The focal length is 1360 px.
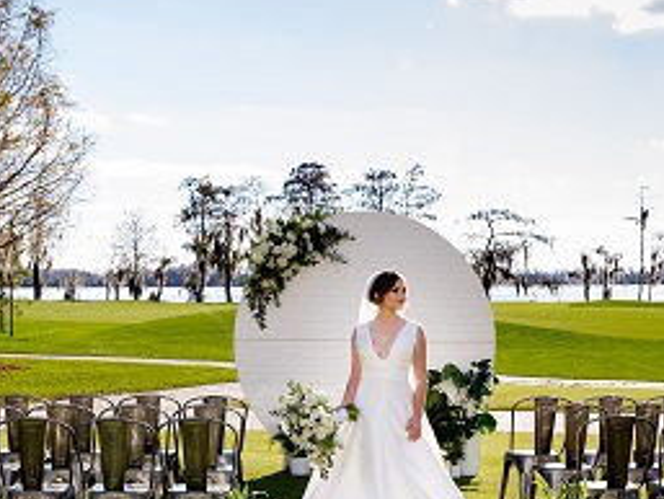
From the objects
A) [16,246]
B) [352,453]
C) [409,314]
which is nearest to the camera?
[352,453]

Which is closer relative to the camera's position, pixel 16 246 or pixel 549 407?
pixel 549 407

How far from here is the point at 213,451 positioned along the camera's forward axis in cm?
1200

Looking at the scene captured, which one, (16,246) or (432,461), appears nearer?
(432,461)

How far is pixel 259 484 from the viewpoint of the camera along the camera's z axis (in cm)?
1536

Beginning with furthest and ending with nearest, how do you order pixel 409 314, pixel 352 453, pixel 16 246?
pixel 16 246, pixel 409 314, pixel 352 453

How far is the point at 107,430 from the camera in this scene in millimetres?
9955

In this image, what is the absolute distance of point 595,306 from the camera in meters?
66.5

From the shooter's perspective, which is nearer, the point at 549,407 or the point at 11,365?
the point at 549,407

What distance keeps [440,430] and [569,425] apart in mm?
1146

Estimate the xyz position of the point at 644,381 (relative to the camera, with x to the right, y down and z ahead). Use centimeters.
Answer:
(730, 307, 3183)

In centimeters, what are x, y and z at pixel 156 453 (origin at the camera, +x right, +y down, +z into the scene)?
(-148, 171, 1150)

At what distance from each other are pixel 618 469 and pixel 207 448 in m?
3.14

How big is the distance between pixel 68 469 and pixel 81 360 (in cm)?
2513

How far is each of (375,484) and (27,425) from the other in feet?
8.78

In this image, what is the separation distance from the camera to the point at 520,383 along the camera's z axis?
30849mm

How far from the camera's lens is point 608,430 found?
10.3 meters

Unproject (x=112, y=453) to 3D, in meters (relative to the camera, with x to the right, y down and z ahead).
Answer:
(-1.62, 1.50, 10.09)

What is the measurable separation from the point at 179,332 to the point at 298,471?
32180mm

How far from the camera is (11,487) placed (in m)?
10.8

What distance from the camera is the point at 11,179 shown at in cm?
2717

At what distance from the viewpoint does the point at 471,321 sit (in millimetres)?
15373

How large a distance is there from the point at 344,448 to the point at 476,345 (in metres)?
4.91
